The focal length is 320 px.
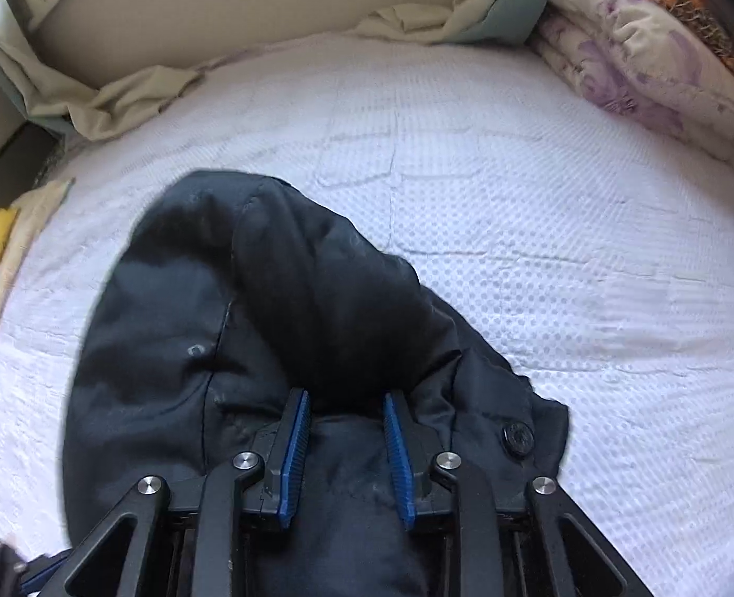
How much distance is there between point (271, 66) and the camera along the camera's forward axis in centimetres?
45.7

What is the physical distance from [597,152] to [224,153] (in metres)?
0.383

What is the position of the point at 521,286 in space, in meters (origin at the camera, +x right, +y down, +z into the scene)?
(0.085, -0.007, 0.165)

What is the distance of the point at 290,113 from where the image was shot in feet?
1.079

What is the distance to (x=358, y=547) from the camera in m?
0.065

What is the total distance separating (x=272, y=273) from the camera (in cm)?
10.6

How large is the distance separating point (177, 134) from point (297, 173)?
274 millimetres

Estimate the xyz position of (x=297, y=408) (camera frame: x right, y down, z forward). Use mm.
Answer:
(-22, 36, 99)

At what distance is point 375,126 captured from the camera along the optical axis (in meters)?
0.276

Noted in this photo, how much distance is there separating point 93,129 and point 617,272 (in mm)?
931

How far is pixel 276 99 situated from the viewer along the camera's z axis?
362 millimetres

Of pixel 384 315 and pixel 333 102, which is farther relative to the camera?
pixel 333 102

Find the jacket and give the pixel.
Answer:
[254, 302]

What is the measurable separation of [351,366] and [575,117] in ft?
1.172

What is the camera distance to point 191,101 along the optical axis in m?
0.437

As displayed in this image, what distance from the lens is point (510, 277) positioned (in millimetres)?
169

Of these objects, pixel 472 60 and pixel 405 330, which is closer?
pixel 405 330

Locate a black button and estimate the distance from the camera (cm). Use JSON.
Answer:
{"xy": [519, 436], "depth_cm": 9.3}

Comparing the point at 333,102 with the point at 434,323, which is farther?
the point at 333,102
